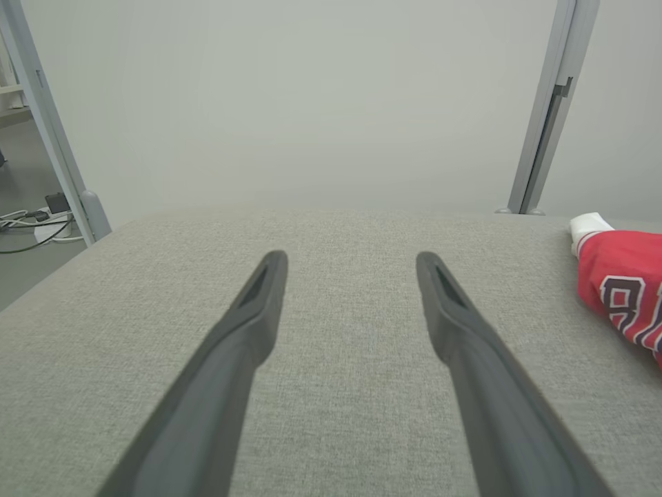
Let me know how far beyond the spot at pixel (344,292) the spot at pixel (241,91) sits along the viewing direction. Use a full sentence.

Depth-wise, the spot at pixel (241,91) exceeds the spot at pixel (344,292) by 365 mm.

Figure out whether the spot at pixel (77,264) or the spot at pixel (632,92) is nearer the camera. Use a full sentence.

Between the spot at pixel (632,92) and the spot at pixel (77,264), the one more in the foreground is the spot at pixel (77,264).

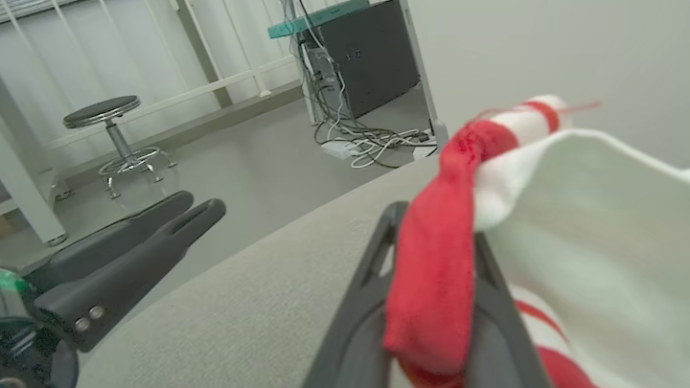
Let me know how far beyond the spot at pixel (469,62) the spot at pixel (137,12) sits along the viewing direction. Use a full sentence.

Depth-wise, the spot at pixel (137,12) exceeds the spot at pixel (469,62) by 1819 mm.

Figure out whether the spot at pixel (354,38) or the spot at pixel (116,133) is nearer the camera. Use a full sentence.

Between the spot at pixel (116,133) and the spot at pixel (354,38), the one more in the foreground is the spot at pixel (354,38).

